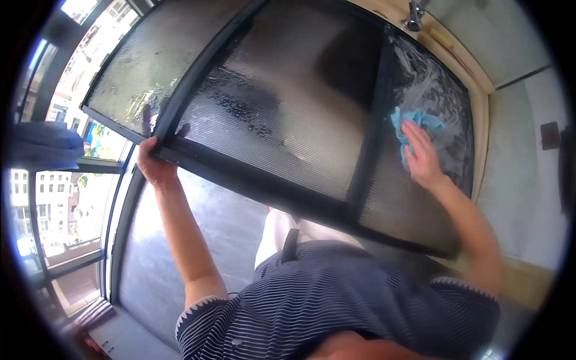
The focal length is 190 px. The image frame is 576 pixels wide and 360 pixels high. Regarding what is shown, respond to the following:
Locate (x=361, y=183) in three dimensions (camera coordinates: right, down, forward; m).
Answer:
(0.112, 0.016, 0.278)

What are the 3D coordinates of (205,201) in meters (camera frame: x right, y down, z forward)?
(-0.623, 0.201, 1.228)

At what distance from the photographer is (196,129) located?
26.5 centimetres

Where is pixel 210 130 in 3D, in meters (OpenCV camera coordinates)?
(-0.127, -0.069, 0.266)

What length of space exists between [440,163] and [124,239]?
6.941 ft

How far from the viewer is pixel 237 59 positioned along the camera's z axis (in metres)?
0.282

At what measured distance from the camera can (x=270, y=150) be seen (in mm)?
270

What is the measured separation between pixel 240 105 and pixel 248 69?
2.96 inches

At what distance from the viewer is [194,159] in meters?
0.251

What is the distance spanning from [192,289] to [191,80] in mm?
354

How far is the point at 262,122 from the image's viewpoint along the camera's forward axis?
0.273 metres

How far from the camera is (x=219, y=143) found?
0.868 feet

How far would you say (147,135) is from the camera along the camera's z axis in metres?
0.240

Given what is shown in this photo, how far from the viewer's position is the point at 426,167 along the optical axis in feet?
0.883

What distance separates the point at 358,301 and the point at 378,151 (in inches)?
9.25

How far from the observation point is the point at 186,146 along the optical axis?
0.255m
